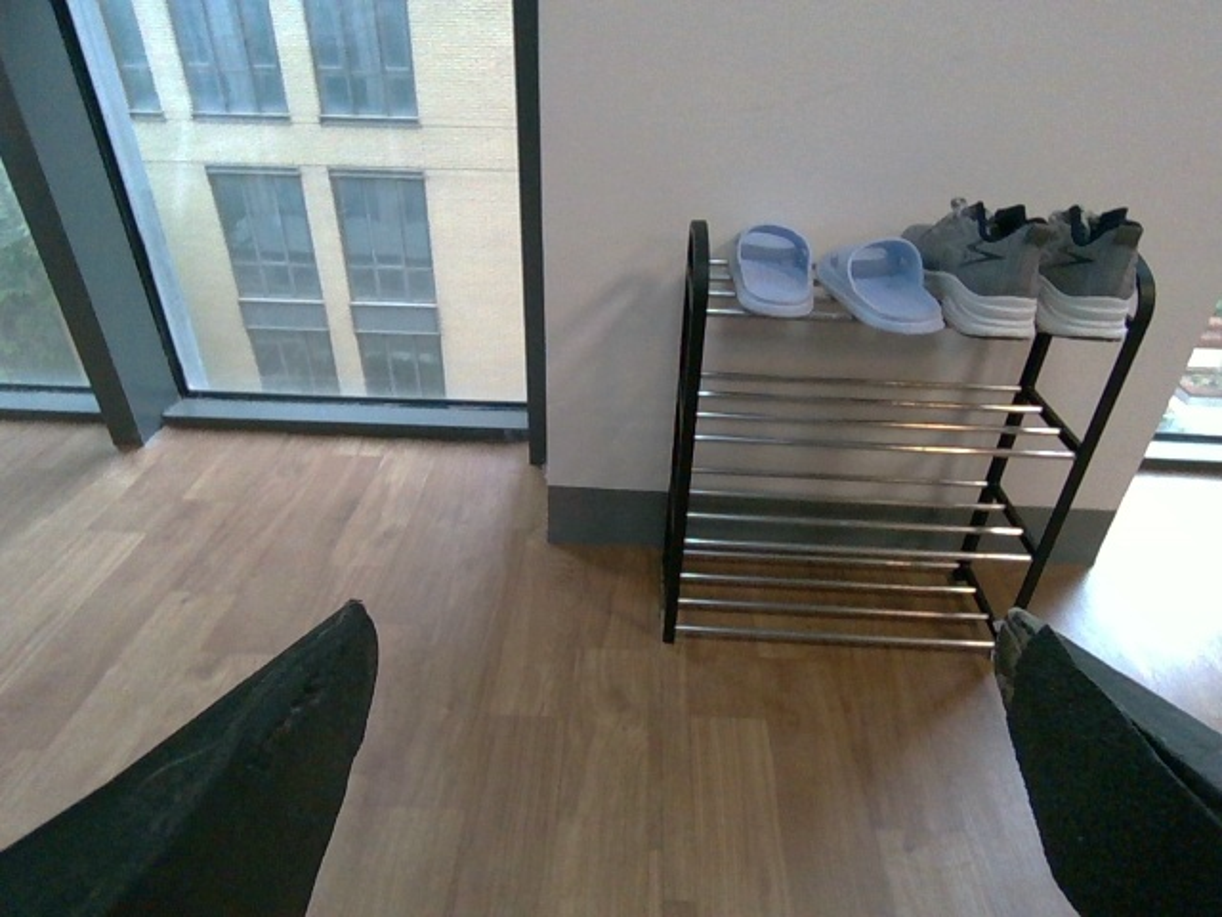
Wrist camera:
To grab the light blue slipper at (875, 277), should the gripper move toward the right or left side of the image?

Right.

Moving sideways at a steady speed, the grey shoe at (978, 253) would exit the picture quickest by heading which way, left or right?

Right.

